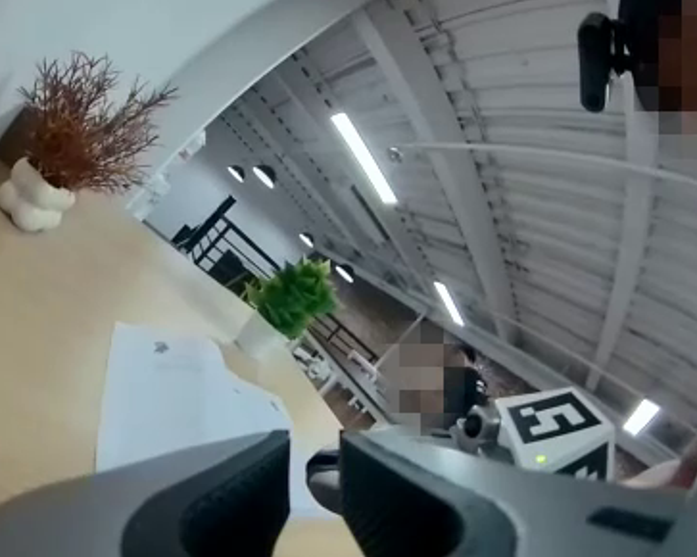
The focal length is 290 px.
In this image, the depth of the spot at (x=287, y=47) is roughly 1.32 m.
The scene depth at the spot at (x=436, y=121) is 2.26 m.
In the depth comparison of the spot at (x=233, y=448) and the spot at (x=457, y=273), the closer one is the spot at (x=233, y=448).
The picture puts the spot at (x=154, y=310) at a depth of 0.46 m.
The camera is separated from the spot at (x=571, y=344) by 3.55 m.
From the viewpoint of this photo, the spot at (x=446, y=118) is 2.29 m away.
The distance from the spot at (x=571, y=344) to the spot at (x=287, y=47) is 4.66 m.
